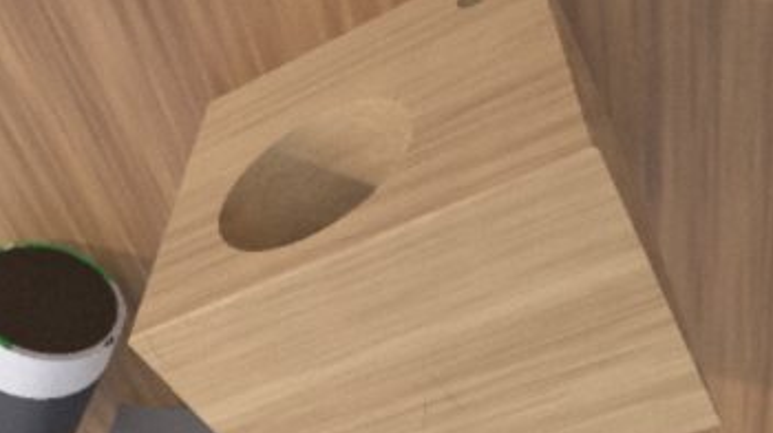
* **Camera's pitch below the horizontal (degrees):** 54 degrees
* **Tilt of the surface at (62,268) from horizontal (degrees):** 90 degrees
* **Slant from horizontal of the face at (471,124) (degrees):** 90 degrees
